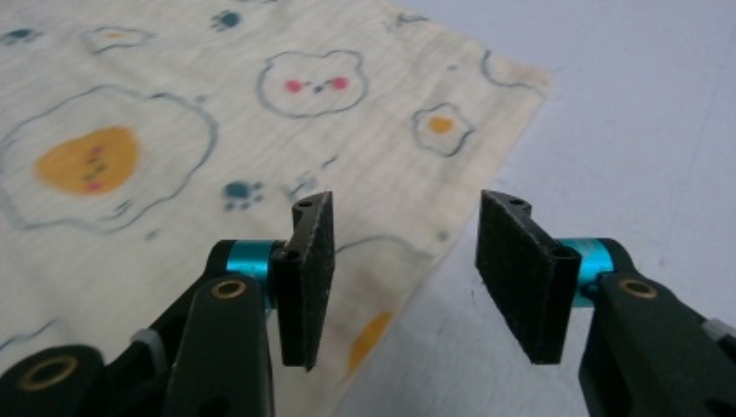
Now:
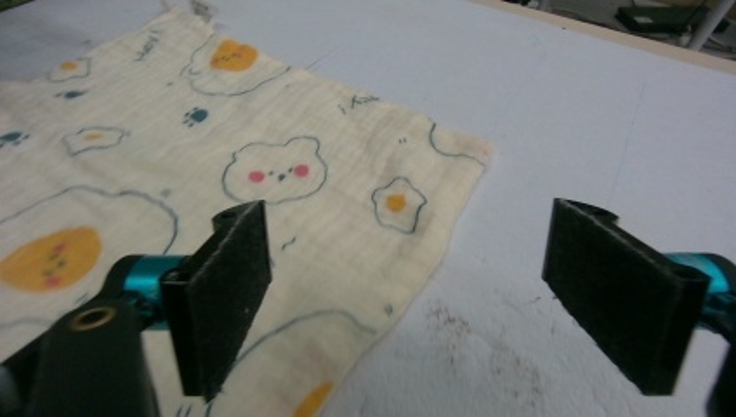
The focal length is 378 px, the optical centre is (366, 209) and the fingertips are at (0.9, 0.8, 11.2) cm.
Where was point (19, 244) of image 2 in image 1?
[54, 143]
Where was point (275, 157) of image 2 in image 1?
[312, 67]
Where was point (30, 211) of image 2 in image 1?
[59, 109]
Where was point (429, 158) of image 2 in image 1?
[481, 87]
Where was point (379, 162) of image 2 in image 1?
[425, 85]
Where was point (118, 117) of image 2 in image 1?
[139, 16]
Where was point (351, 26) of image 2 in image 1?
out of view
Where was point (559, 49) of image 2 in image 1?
out of view
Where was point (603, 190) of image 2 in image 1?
[685, 134]
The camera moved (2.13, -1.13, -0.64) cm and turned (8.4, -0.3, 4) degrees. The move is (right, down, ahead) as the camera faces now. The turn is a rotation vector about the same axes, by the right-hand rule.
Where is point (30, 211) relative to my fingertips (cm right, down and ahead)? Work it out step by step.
Match in image 1: (59, 109)
Lens distortion: small
Without the rotation = (59, 109) rotated by (-8.4, 0.3, -4) degrees = (65, 187)
Shift in x = 65 - 30 = 35 px
Pixels from centre = 65 - 366 = -301 px
Depth = (focal length * move right - pixels from centre * move ahead) / shift = (378 * 2.13 - (-301) * (-0.64)) / 35 = (805.14 - 192.64) / 35 = 612.5 / 35 = 17.5 cm
Right of the camera ≈ -15.8 cm
Down from the camera ≈ 0.1 cm
Offset = (right, down, depth) - fingertips = (-15.8, 0.1, 17.5) - (0.9, 0.8, 11.2) = (-16.7, -0.7, 6.3) cm
Between the fingers? no
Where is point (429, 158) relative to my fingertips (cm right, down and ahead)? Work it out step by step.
Match in image 1: (481, 87)
Lens distortion: small
Without the rotation = (481, 87) rotated by (-8.4, 0.3, -4) degrees = (472, 138)
Shift in x = 472 - 429 = 43 px
Pixels from centre = 472 - 366 = 106 px
Depth = (focal length * move right - pixels from centre * move ahead) / shift = (378 * 2.13 - 106 * (-0.64)) / 43 = (805.14 - (-67.84)) / 43 = 872.98 / 43 = 20.3 cm
Right of the camera = (x - centre x) * depth / focal length = (429 - 366) * 20.3 / 378 = 3.4 cm
Down from the camera = (y - centre y) * depth / focal length = (158 - 209) * 20.3 / 378 = -2.7 cm
Offset = (right, down, depth) - fingertips = (3.4, -2.7, 20.3) - (0.9, 0.8, 11.2) = (2.5, -3.5, 9.1) cm
Between the fingers? no
